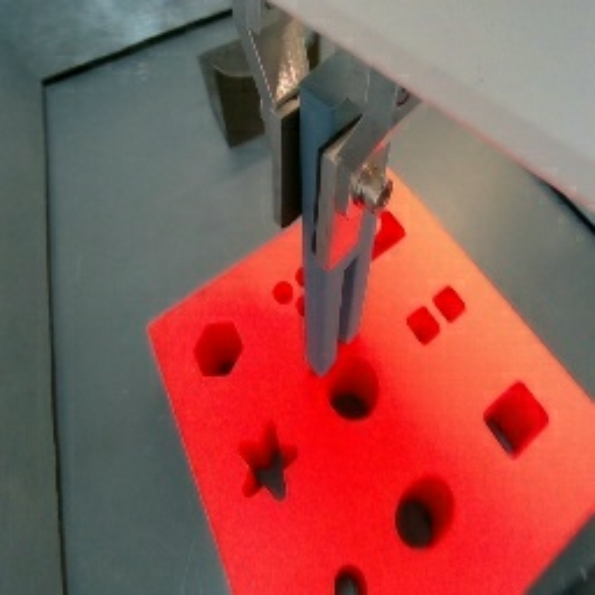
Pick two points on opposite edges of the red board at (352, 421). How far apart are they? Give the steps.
Real size ≈ 23.9 cm
Edge pixels: (193, 476), (550, 354)
Apparent size = √((550 − 193)² + (476 − 354)²) = 377 px
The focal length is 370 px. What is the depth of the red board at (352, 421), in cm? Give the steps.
Depth = focal length × real size ÷ apparent size = 370 × 23.9 ÷ 377 = 23.5 cm
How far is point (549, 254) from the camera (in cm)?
33.4
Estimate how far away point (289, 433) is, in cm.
23.0
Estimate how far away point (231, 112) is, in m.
0.402
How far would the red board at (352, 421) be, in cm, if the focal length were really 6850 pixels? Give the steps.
Depth = focal length × real size ÷ apparent size = 6850 × 23.9 ÷ 377 = 434.3 cm
